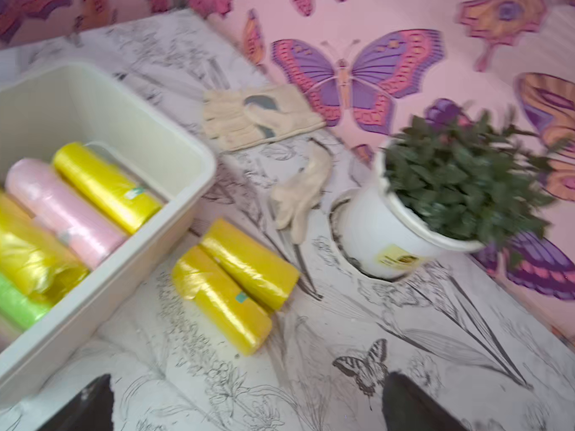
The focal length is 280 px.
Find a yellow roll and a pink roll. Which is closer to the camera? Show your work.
Yellow roll: at (202, 281), depth: about 32.9 cm
Pink roll: at (64, 213), depth: about 29.0 cm
Depths: 29.0 < 32.9
Closer: pink roll
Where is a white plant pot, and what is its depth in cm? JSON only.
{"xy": [389, 241], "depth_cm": 36.8}
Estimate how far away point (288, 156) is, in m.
0.52
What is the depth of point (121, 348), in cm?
32.1
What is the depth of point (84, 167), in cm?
32.3
